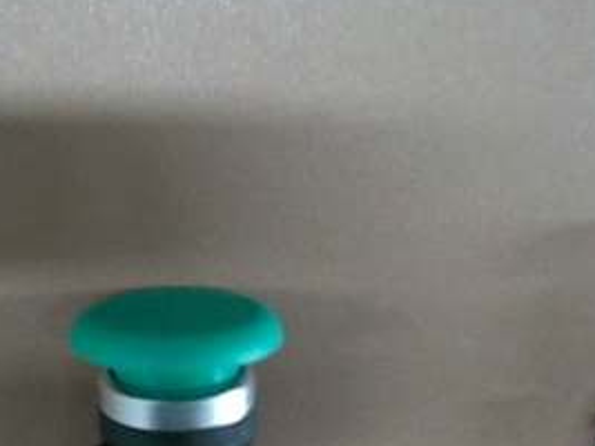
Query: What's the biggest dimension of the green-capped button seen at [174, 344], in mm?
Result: approx. 38 millimetres
